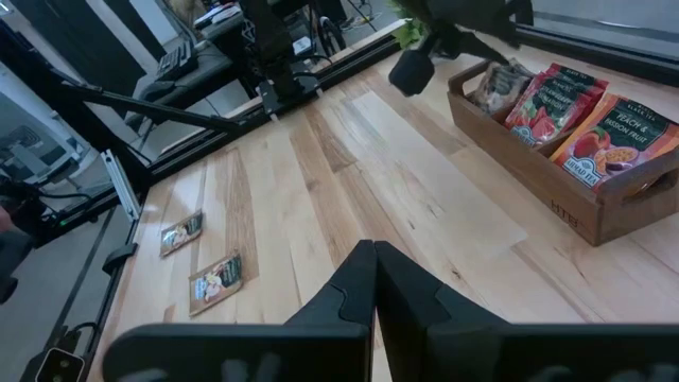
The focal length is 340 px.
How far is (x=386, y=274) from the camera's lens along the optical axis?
0.277 feet

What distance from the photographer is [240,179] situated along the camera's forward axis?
0.59 metres

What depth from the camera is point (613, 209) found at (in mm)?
251

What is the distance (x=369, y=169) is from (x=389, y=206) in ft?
0.27

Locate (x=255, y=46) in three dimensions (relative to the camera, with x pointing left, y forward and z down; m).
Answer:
(0.155, 0.616, -0.264)

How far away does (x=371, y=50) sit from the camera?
2.439ft

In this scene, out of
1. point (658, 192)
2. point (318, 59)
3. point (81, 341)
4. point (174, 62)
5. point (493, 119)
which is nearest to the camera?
point (658, 192)

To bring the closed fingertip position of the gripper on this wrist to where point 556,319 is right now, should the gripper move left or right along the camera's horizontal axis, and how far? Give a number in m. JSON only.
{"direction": "right", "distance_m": 0.145}

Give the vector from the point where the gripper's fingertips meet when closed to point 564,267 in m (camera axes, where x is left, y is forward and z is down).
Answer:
(-0.167, 0.163, 0.041)

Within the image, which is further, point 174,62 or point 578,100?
point 174,62

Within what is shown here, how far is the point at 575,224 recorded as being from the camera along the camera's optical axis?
28.4 cm

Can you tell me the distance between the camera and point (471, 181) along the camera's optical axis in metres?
0.38

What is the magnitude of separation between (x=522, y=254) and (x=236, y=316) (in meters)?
0.29

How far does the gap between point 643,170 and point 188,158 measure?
0.72 metres

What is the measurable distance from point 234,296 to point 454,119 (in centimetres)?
35.2

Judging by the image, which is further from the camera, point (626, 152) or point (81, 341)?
point (81, 341)

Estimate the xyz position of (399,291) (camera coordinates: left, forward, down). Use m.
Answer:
(-0.012, 0.074, 0.021)

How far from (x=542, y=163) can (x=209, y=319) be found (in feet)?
1.23

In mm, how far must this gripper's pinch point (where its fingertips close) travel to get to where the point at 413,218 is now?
272

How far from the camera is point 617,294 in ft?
0.80

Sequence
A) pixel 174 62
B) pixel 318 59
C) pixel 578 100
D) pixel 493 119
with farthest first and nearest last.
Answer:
pixel 174 62 → pixel 318 59 → pixel 493 119 → pixel 578 100

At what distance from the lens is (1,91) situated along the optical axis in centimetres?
245.3

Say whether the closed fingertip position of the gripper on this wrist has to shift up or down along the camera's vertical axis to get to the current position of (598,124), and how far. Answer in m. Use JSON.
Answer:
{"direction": "up", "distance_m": 0.074}

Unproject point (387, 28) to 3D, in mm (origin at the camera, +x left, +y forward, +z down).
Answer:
(-107, 794, -382)

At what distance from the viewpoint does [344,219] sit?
1.364 ft

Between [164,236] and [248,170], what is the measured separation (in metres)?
0.17

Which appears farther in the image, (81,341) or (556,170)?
(81,341)
